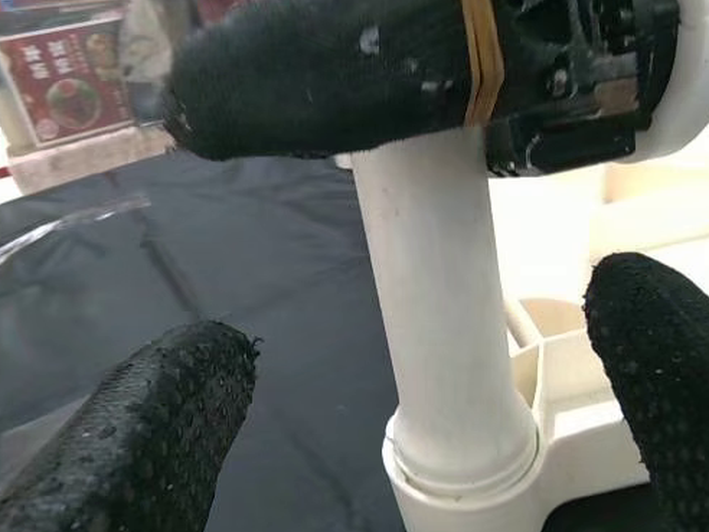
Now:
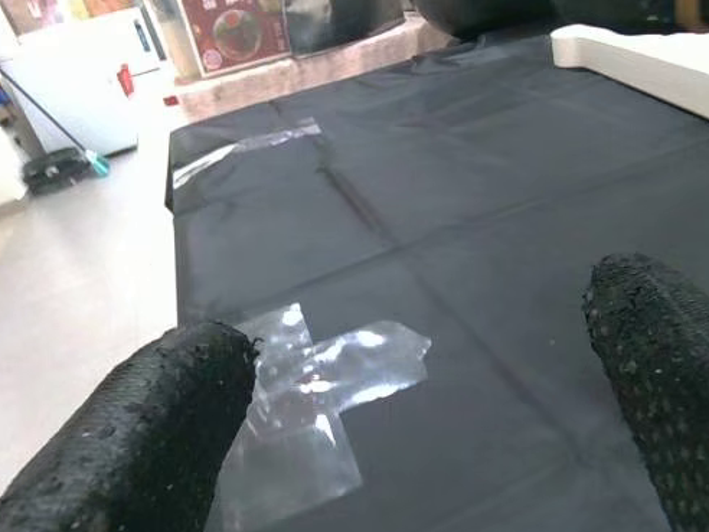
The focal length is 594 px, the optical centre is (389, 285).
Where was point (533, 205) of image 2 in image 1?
[343, 272]
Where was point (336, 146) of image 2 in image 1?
[163, 219]
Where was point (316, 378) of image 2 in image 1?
hidden
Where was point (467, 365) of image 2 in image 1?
[261, 440]
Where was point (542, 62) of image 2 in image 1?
hidden
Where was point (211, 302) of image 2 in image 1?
[10, 397]
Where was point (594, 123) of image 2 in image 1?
hidden
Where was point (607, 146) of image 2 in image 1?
hidden
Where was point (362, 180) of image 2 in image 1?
[185, 255]
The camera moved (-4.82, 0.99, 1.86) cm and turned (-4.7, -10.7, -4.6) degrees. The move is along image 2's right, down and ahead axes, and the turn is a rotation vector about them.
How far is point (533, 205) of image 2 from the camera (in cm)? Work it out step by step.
In image 1: (343, 272)
Lens distortion: small
Corrected for the turn = (343, 272) rotated by (4.7, 10.7, 4.6) degrees = (457, 224)
Disparity in x = 457 - 533 = -76 px
Pixels from centre = 457 - 389 = 68 px
Depth = (focal length * move right - pixels from centre * move ahead) / disparity = (594 * (-4.82) - 68 * 1.86) / (-76) = (-2863.08 - 126.48) / (-76) = -2989.56 / (-76) = 39.3 cm
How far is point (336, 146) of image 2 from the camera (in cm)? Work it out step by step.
In image 1: (163, 219)
Lens distortion: small
Corrected for the turn = (163, 219) rotated by (4.7, 10.7, 4.6) degrees = (288, 161)
Disparity in x = 288 - 336 = -48 px
Pixels from centre = 288 - 389 = -101 px
Depth = (focal length * move right - pixels from centre * move ahead) / disparity = (594 * (-4.82) - (-101) * 1.86) / (-48) = (-2863.08 - (-187.86)) / (-48) = -2675.22 / (-48) = 55.7 cm
